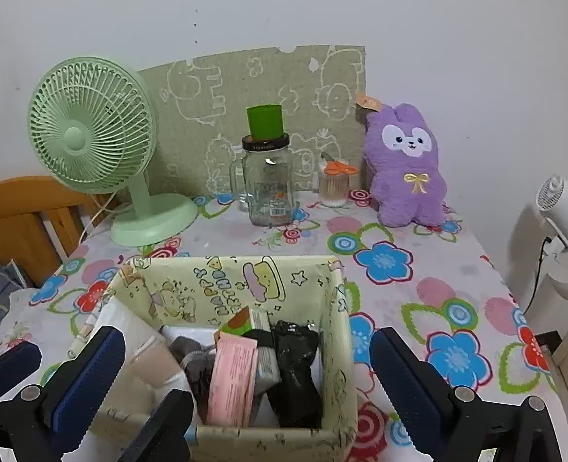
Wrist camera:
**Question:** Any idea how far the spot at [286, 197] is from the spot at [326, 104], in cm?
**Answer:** about 20.4 cm

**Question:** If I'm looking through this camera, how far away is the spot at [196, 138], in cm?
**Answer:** about 55.2 cm

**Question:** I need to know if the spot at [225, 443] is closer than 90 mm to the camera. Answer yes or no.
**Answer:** no

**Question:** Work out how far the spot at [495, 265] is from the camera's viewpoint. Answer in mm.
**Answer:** about 677 mm

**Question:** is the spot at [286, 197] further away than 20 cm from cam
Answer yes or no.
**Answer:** yes

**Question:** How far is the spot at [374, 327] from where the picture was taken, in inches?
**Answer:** about 11.6 in

